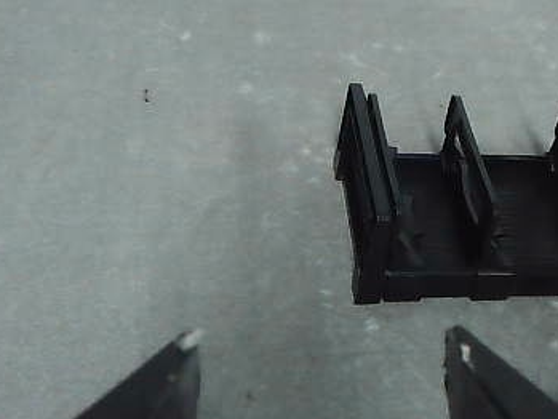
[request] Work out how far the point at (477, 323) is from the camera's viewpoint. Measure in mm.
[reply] It's about 440 millimeters away.
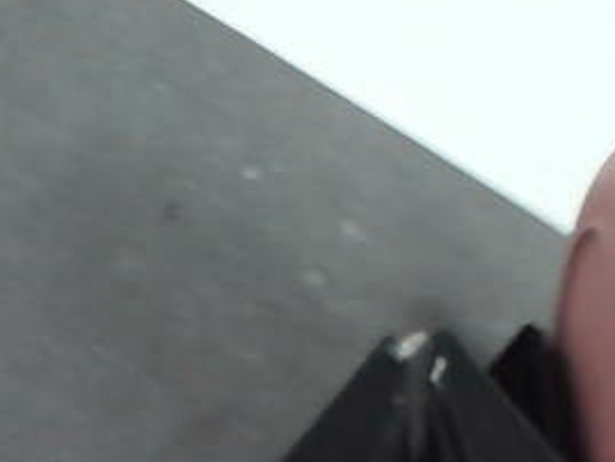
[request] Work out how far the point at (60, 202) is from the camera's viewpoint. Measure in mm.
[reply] It's about 449 millimeters away.
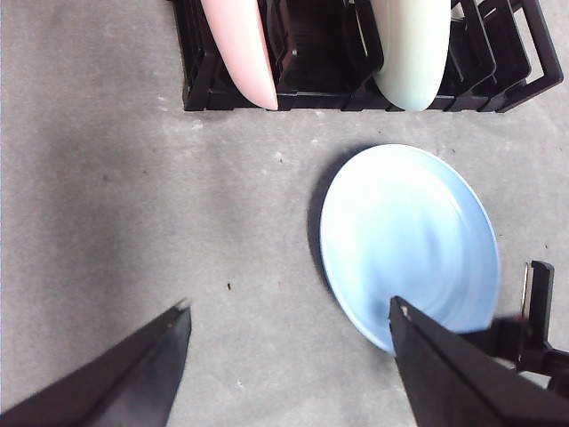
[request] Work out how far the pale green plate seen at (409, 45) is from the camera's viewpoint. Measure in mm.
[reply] It's about 288 millimeters away.
